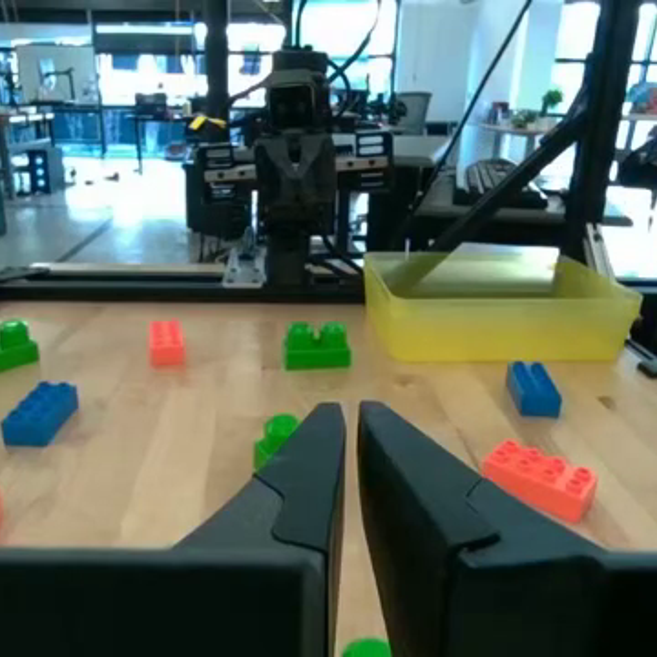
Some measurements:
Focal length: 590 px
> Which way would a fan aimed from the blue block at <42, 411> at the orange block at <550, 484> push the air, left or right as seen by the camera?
right
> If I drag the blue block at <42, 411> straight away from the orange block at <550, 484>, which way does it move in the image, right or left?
left
